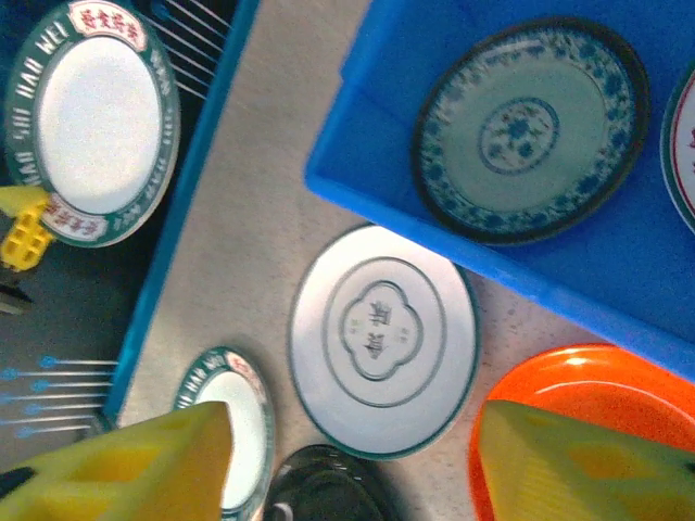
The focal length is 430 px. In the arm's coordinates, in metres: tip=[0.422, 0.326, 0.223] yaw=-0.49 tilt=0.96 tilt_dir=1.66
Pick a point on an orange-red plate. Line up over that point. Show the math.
Orange-red plate: pixel (597, 384)
Going straight down, the gripper lands at: (572, 403)
Gap right in the picture ≈ 0.014 m
Gap up in the picture ≈ 0.010 m
Picture right, in the arm's axes = (cos(yaw), sin(yaw)) = (cos(-0.49), sin(-0.49)) = (0.882, -0.471)
Picture up, in the arm's axes = (-sin(yaw), cos(yaw)) = (0.471, 0.882)
Move = gap right * picture right + gap up * picture up = 0.014 * (0.882, -0.471) + 0.010 * (0.471, 0.882) = (0.017, 0.002) m
Target = tip + move = (0.422, 0.326) + (0.017, 0.002) = (0.439, 0.328) m
Distance to move = sqrt(0.017^2 + 0.002^2) = 0.017 m
Lined up before the move (within 0.02 m)? 0.017 < 0.02, so yes
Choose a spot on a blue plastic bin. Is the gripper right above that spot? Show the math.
Blue plastic bin: pixel (614, 274)
Going straight down, the gripper lands at: (572, 403)
Gap right in the picture ≈ 0.033 m
Gap up in the picture ≈ 0.071 m
Picture right, in the arm's axes = (cos(yaw), sin(yaw)) = (cos(-0.49), sin(-0.49)) = (0.882, -0.471)
Picture up, in the arm's axes = (-sin(yaw), cos(yaw)) = (0.471, 0.882)
Move = gap right * picture right + gap up * picture up = 0.033 * (0.882, -0.471) + 0.071 * (0.471, 0.882) = (0.063, 0.047) m
Target = tip + move = (0.422, 0.326) + (0.063, 0.047) = (0.485, 0.373) m
Distance to move = sqrt(0.063^2 + 0.047^2) = 0.079 m
Lined up (within 0.02 m)? 0.079 >= 0.02, so no
